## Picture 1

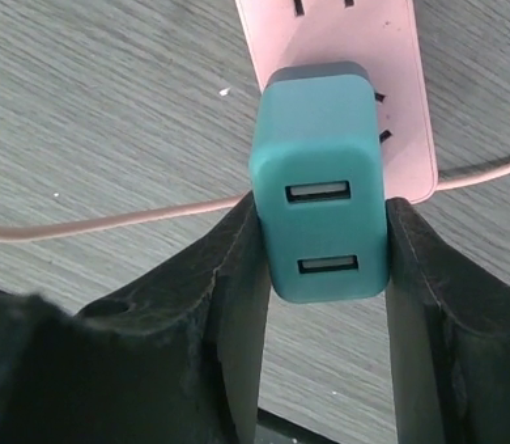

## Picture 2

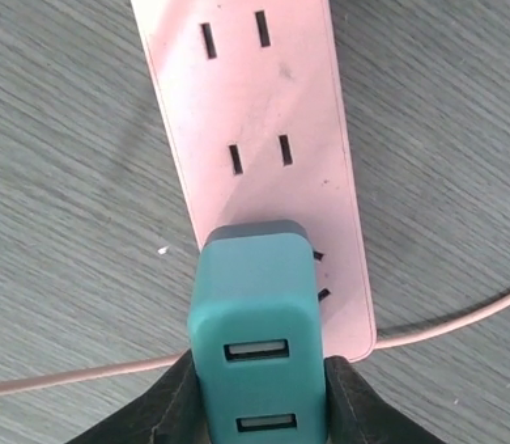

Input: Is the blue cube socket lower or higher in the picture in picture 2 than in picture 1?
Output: lower
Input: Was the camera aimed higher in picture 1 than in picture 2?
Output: no
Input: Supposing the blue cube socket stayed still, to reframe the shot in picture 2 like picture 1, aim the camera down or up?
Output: down
